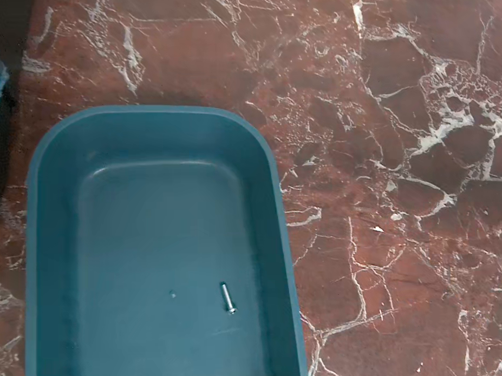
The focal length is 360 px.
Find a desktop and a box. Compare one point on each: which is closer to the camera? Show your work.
Desktop: pixel (384, 58), depth ≈ 43.1 cm
Box: pixel (49, 249), depth ≈ 23.9 cm
Comparison: 23.9 < 43.1
Closer: box
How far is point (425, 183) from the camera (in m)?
0.403
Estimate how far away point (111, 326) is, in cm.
27.5
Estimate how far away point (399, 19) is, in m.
0.455
